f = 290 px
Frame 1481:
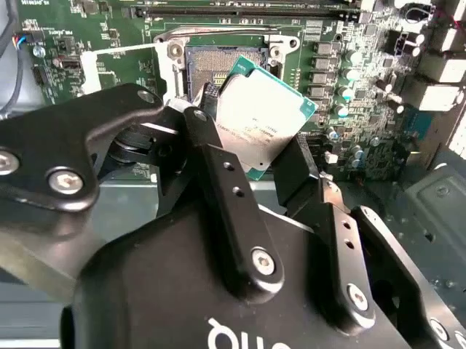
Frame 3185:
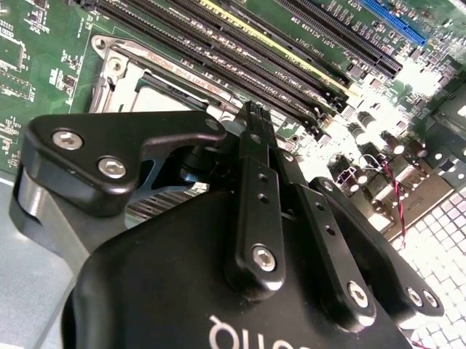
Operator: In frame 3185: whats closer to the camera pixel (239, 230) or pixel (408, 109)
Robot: pixel (239, 230)
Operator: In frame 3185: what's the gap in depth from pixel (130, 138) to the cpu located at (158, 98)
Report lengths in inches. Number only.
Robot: 3.1
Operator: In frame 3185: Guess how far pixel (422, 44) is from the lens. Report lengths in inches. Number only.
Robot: 5.8
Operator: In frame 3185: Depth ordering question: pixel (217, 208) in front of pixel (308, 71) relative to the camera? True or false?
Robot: true
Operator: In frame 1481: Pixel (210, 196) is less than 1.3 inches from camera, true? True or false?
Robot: false
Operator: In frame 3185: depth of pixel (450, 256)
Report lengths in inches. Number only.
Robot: 6.0
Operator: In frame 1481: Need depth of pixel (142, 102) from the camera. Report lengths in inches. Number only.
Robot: 4.0
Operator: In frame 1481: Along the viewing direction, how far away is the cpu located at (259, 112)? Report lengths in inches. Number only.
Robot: 5.7
